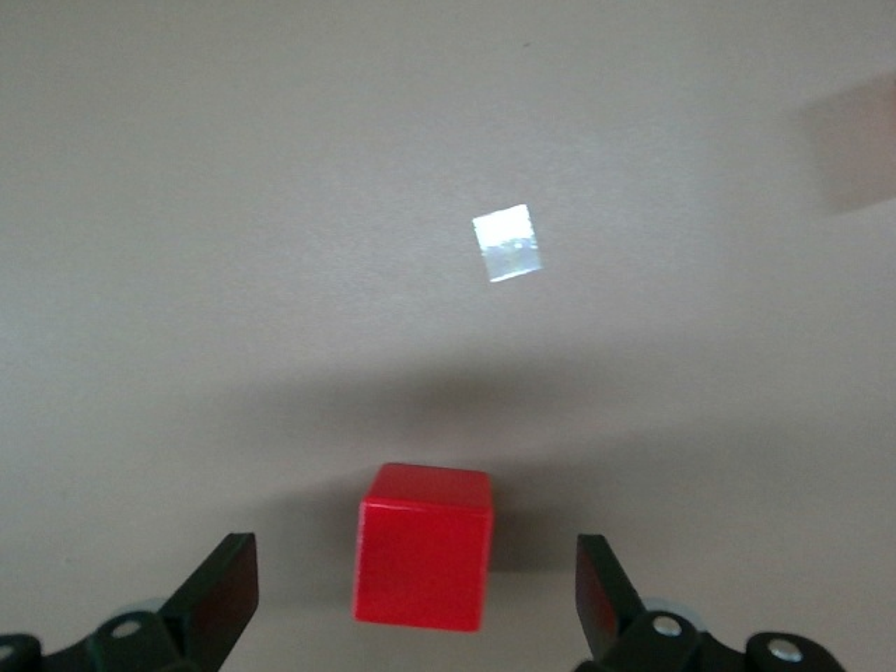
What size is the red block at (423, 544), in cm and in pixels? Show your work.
Real size ≈ 6.4 cm
Opposite edges: (416, 626), (430, 467)
Apparent size = sqrt((430 - 416)^2 + (626 - 467)^2) = 160 px
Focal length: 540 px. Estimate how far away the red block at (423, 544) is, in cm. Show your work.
Distance = focal length * real size / apparent size = 540 * 6.4 / 160 = 21.6 cm
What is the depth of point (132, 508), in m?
0.251
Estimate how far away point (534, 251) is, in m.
0.243
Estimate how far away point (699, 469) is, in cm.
24.7
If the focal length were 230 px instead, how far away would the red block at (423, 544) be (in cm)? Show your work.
Distance = focal length * real size / apparent size = 230 * 6.4 / 160 = 9.2 cm
